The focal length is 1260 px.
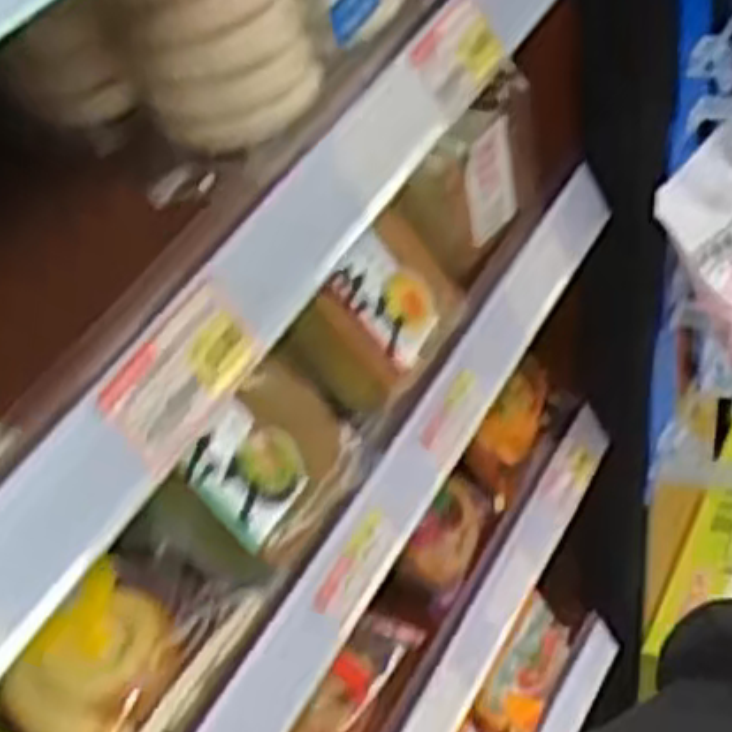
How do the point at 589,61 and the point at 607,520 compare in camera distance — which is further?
the point at 607,520

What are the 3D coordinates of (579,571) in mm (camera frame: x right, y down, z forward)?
(195, 189, 1139)

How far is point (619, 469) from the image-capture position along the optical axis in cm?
104.1

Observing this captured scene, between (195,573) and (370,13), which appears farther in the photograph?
(195,573)

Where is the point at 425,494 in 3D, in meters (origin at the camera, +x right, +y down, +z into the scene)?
(0.032, 0.068, 0.667)

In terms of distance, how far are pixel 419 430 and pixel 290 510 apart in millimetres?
101

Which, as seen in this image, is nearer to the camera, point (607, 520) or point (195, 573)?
point (195, 573)

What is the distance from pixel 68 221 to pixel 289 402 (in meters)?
0.14

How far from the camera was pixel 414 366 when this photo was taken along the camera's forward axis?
67.4 cm

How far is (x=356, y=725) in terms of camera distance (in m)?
0.78

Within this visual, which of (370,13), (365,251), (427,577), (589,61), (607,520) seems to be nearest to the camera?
(370,13)

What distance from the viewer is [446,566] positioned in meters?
0.86

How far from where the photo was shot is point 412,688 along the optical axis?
0.83 m

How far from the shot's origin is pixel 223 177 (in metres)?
0.50

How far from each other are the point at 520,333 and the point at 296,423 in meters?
0.17

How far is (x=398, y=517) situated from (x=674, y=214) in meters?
0.30

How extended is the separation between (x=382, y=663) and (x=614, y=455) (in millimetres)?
310

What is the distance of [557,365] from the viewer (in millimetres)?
929

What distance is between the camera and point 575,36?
733mm

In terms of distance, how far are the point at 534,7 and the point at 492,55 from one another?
0.14 m

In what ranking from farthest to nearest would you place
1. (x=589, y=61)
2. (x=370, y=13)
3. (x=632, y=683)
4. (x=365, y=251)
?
(x=632, y=683) > (x=589, y=61) > (x=365, y=251) > (x=370, y=13)

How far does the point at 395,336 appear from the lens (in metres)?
0.67

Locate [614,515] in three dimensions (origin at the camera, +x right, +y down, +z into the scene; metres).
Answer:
(0.221, 0.133, 1.108)
